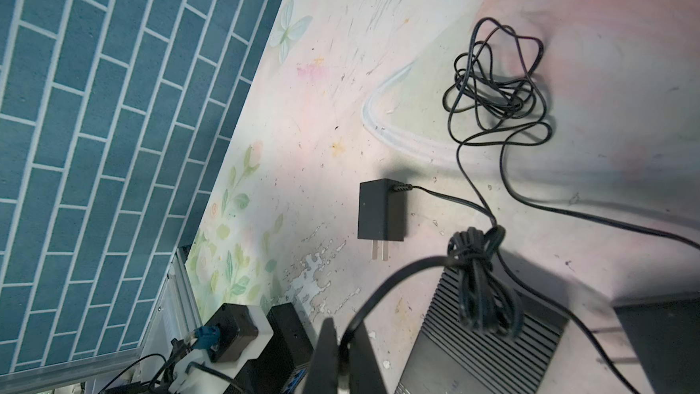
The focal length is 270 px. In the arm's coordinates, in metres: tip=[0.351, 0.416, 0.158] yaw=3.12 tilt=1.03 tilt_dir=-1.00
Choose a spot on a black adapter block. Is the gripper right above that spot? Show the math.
Black adapter block: at (380, 202)
Going straight down, the gripper lands at: (457, 305)
Error right in the picture ≈ -0.057 m
Error up in the picture ≈ 0.074 m
Picture right, in the arm's axes = (cos(yaw), sin(yaw)) = (cos(3.12), sin(3.12)) = (-1.000, 0.022)
Picture up, in the arm's axes = (-sin(yaw), cos(yaw)) = (-0.022, -1.000)
Move = error right · picture right + error up · picture up = -0.057 · (-1.000, 0.022) + 0.074 · (-0.022, -1.000) = (0.055, -0.075) m
Goal = tip + move = (0.351, 0.416) + (0.055, -0.075) = (0.406, 0.341) m
Distance to move = √(0.055² + (-0.075)²) = 0.093 m
Lined up (within 0.02 m)? 0.093 ≥ 0.02, so no
